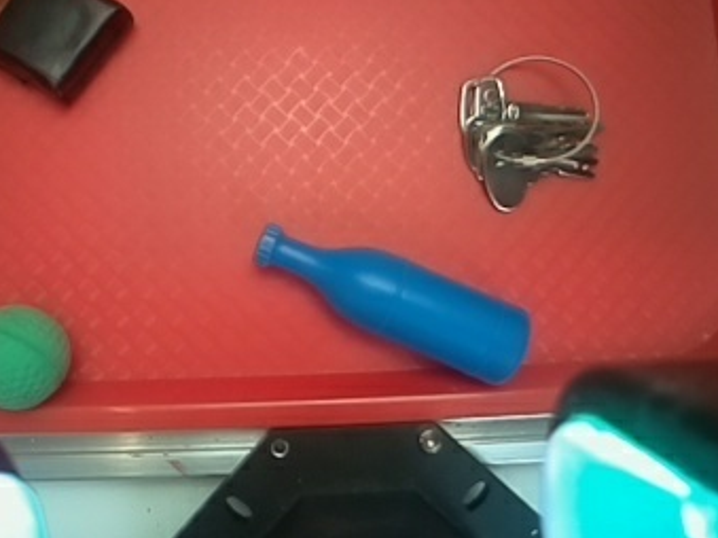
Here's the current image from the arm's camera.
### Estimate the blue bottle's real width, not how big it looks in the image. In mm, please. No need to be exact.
31 mm

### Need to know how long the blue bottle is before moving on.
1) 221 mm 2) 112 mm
2

